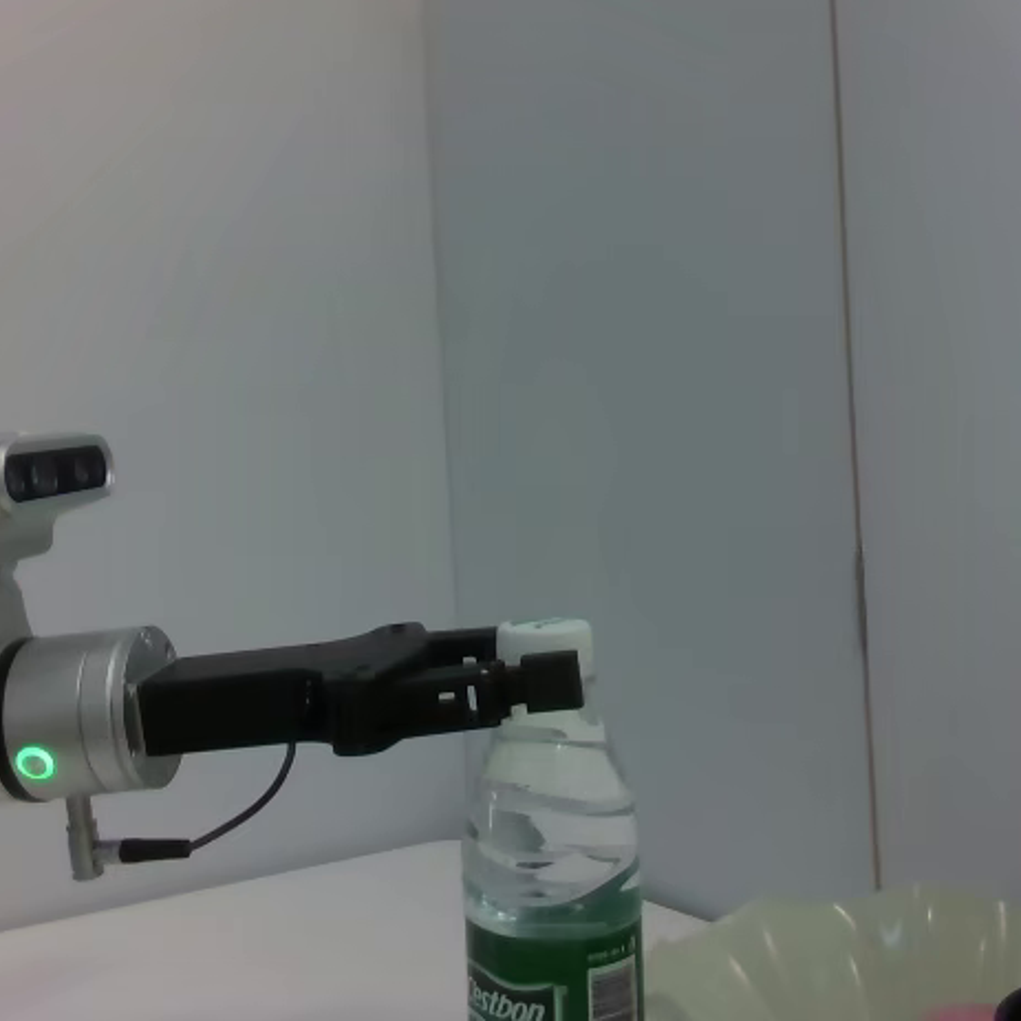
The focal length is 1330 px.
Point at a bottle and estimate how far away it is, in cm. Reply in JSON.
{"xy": [554, 891], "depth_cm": 42.3}
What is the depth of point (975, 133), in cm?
57.6
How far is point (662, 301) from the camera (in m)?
0.759
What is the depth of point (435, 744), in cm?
96.5
